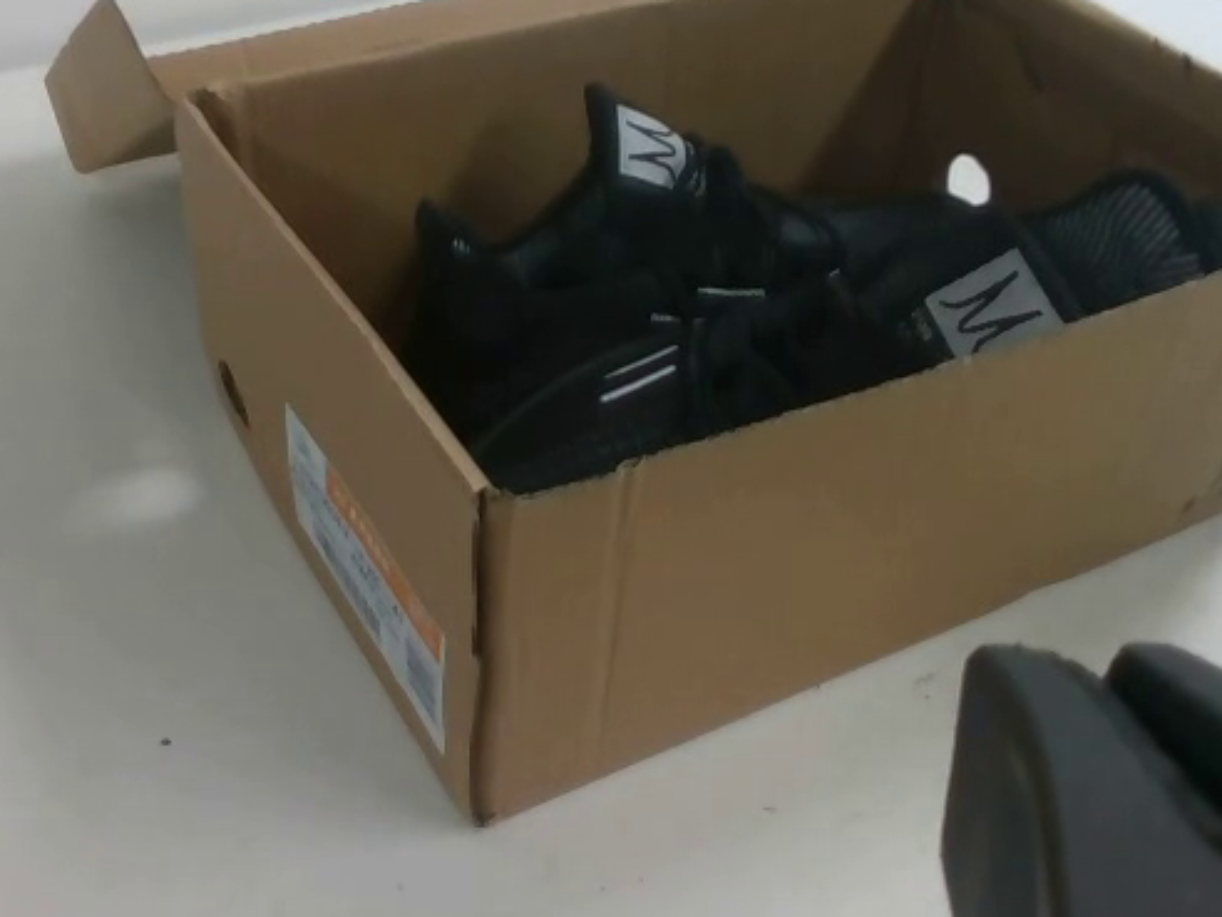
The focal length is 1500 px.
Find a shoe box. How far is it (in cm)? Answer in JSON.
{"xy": [560, 632], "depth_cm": 37.2}
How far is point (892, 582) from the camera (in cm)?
43.7
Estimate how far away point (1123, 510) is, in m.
0.479
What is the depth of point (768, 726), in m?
0.444
